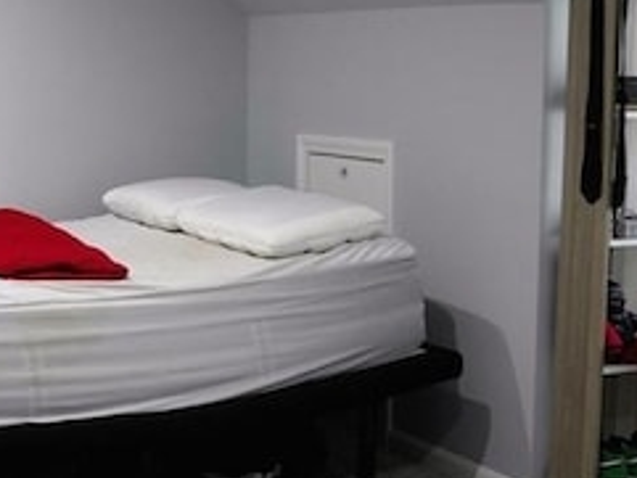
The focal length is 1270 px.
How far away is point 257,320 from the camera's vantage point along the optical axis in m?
3.73

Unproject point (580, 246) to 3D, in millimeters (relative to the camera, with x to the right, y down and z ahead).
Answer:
(746, 19, 3831)

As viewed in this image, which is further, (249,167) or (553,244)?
(249,167)

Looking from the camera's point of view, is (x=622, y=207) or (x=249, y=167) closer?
(x=622, y=207)

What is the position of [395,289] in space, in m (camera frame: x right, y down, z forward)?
(0.23, 0.15, 4.04)

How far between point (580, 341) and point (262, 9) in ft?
6.94

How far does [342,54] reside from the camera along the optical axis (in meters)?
4.78

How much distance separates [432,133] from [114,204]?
1.22 m

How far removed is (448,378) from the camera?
4.13 meters

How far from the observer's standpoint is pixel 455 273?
432 cm

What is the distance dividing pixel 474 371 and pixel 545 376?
296mm

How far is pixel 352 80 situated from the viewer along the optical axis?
4726mm

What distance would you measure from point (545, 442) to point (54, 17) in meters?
2.48

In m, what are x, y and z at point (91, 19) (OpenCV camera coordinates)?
(-0.92, -0.89, 5.05)

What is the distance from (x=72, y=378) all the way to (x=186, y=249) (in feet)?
2.81

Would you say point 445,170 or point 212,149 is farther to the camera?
point 212,149

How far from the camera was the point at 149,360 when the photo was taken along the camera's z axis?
11.5 feet

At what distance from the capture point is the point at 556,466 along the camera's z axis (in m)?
3.98

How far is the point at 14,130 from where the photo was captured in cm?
493

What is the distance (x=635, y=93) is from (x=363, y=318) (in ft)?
3.36

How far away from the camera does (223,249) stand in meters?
4.12
